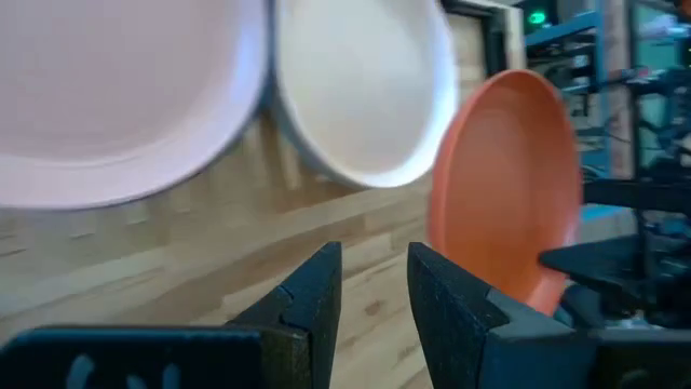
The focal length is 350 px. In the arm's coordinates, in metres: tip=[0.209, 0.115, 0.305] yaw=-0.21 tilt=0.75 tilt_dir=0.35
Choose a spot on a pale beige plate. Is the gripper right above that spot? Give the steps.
Pale beige plate: pixel (133, 75)
Spot straight below the gripper: (218, 231)
Offset right in the image ~ -0.052 m
Offset up in the image ~ 0.089 m
Image right, in the arm's axes = (cos(yaw), sin(yaw)) = (cos(-0.21), sin(-0.21)) = (0.978, -0.208)
Image up, in the arm's axes = (-sin(yaw), cos(yaw)) = (0.208, 0.978)
Move = offset right * image right + offset up * image up = -0.052 * (0.978, -0.208) + 0.089 * (0.208, 0.978) = (-0.032, 0.098) m
Goal = tip + move = (0.209, 0.115) + (-0.032, 0.098) = (0.177, 0.213) m
Distance to move = sqrt((-0.032)**2 + 0.098**2) = 0.103 m
Lined up (within 0.02 m)? 0.103 >= 0.02, so no
